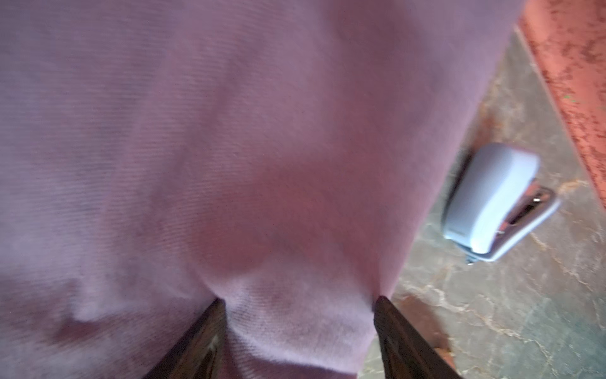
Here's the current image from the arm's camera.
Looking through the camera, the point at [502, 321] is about seventeen centimetres away.
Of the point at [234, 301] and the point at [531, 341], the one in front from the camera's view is the point at [234, 301].
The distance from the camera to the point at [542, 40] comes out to fourteen centimetres.
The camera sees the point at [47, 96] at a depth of seven centimetres.
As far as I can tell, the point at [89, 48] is seven centimetres from the camera.
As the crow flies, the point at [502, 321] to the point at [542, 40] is nineteen centimetres.
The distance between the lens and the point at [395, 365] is eight centimetres.
